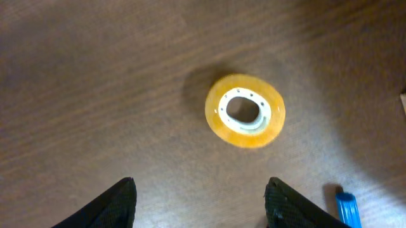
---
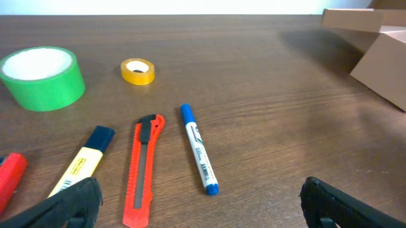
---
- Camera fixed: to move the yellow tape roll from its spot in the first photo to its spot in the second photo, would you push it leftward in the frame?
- yes
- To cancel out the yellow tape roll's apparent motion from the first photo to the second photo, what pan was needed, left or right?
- left
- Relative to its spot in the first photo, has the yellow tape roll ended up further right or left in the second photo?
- left
